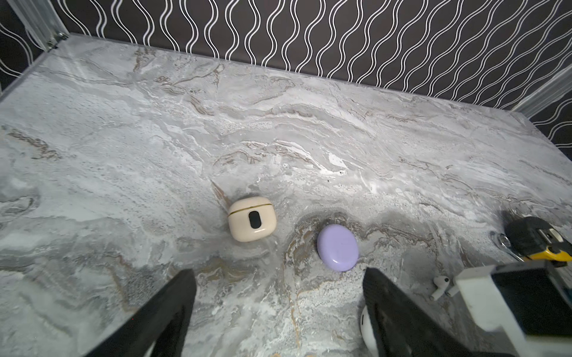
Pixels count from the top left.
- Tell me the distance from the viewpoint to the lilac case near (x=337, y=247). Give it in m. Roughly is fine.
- I'd say 0.23 m.
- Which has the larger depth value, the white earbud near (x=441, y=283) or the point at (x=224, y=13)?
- The point at (x=224, y=13), it's more distant.
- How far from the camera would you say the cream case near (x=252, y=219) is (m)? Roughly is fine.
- 0.22 m or so.
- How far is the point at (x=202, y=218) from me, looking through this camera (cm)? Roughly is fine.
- Close to 23 cm.
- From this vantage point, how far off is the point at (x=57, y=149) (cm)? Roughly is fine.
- Depth: 24 cm.
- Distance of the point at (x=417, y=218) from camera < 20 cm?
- Nope
